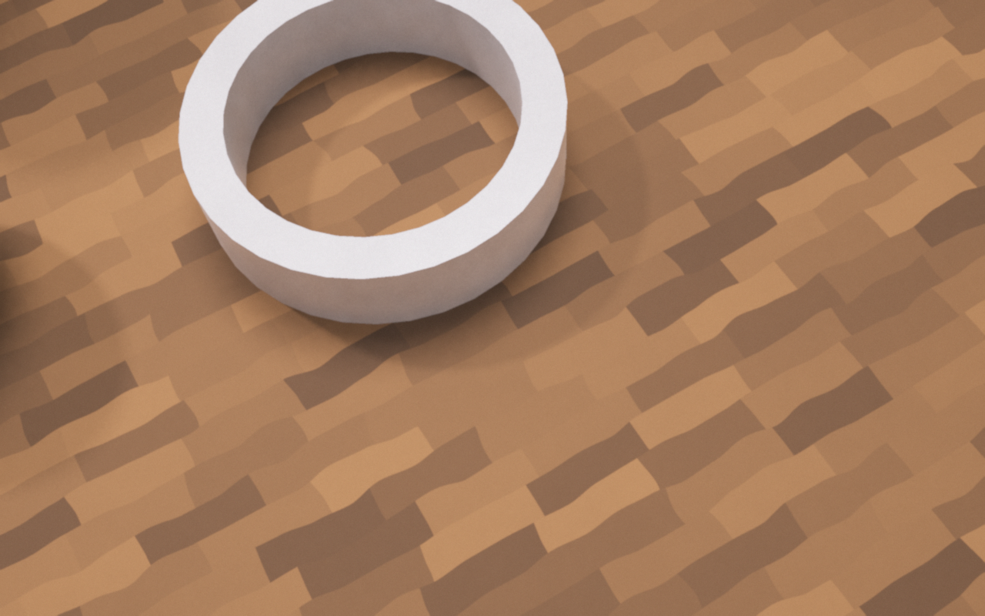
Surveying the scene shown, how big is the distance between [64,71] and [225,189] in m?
0.086

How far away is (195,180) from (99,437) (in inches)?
2.62

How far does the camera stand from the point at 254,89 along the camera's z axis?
0.298m

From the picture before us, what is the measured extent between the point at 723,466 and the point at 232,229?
0.129 m

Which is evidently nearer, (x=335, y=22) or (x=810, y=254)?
(x=810, y=254)

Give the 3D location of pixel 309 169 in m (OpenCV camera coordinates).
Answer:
(-0.050, -0.038, 0.301)

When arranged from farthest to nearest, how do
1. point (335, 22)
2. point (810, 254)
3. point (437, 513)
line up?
point (335, 22)
point (810, 254)
point (437, 513)

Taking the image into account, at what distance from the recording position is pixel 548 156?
0.270 meters

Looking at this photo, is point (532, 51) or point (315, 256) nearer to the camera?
point (315, 256)

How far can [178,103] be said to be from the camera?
12.33 inches

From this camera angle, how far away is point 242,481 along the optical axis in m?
0.262

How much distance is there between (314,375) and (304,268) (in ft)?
0.096

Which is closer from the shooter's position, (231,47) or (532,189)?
(532,189)

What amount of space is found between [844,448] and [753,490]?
0.079ft

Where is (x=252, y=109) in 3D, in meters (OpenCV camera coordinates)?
(-0.065, -0.054, 0.301)

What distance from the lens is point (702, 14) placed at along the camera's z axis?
319 millimetres

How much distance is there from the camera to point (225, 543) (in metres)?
0.255

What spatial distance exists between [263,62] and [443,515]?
0.429 feet

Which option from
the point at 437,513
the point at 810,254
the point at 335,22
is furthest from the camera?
the point at 335,22

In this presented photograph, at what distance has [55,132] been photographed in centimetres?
31.1

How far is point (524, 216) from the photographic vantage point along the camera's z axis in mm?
267

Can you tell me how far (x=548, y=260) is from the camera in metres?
0.285

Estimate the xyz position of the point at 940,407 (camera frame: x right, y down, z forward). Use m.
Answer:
(0.106, 0.024, 0.262)
